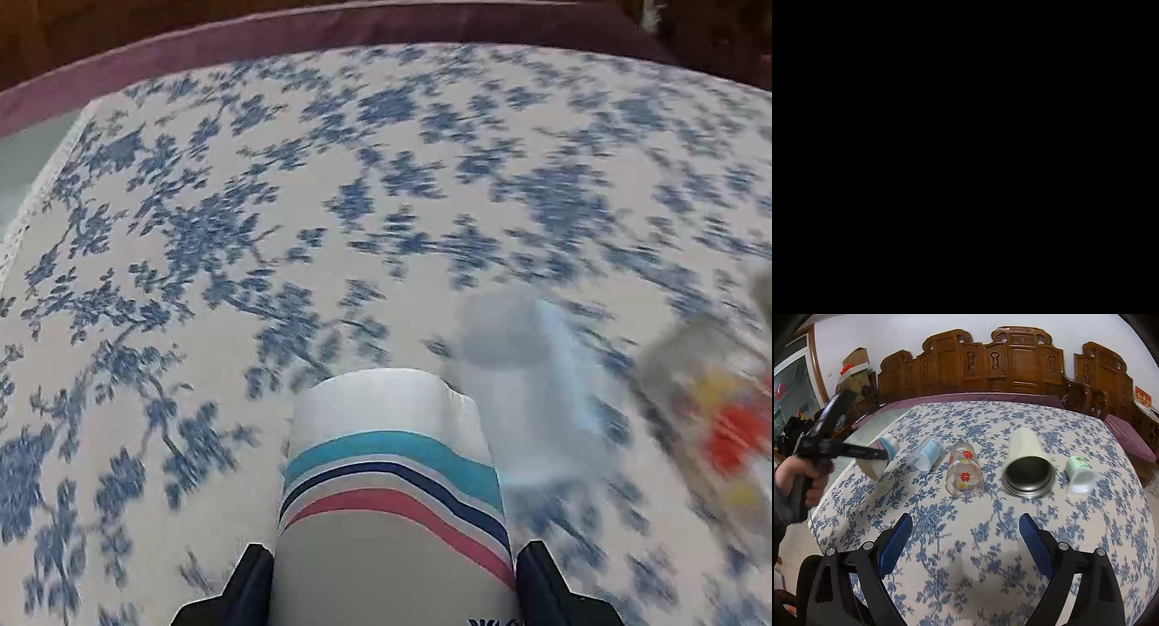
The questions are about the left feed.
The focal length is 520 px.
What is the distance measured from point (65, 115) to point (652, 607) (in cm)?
69.8

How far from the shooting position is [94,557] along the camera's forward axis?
19.6 cm

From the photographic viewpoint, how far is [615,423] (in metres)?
0.232

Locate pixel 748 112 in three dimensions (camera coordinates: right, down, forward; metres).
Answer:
(0.410, -0.261, 0.473)

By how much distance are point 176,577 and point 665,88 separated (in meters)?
0.615

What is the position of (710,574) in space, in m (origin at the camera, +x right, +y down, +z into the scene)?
(0.148, 0.111, 0.180)

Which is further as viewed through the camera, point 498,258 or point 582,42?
point 582,42

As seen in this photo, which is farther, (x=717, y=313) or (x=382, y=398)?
(x=717, y=313)

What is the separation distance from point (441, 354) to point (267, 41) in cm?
82.8

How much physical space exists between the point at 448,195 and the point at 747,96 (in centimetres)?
48.4

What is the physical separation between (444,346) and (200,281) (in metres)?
0.151

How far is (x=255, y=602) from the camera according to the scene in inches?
3.61

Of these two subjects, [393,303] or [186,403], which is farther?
[393,303]

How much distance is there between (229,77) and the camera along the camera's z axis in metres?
0.492

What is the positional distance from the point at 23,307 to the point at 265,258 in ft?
0.599

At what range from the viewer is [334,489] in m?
0.104

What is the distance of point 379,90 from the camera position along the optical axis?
445 millimetres

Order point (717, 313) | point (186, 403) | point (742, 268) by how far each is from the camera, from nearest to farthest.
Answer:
point (186, 403) < point (717, 313) < point (742, 268)

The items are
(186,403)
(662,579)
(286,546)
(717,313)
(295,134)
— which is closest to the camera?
(286,546)

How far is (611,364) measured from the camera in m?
0.254

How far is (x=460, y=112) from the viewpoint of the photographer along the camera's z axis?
1.367 feet

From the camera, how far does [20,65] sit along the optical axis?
38.51 inches

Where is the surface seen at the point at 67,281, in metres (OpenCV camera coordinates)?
(-0.218, -0.032, 0.314)
